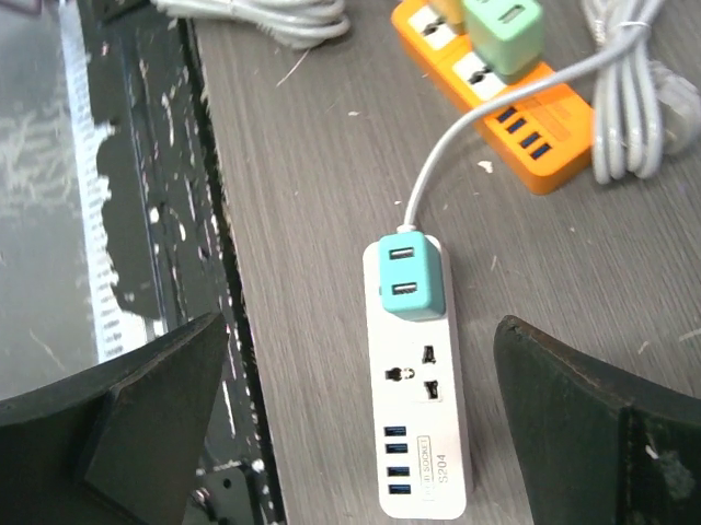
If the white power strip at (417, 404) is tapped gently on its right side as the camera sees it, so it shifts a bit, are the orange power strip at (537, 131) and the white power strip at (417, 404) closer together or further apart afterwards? further apart
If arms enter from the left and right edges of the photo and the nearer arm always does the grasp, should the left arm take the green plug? no
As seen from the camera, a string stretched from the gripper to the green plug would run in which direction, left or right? right
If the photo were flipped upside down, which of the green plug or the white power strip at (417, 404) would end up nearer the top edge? the white power strip
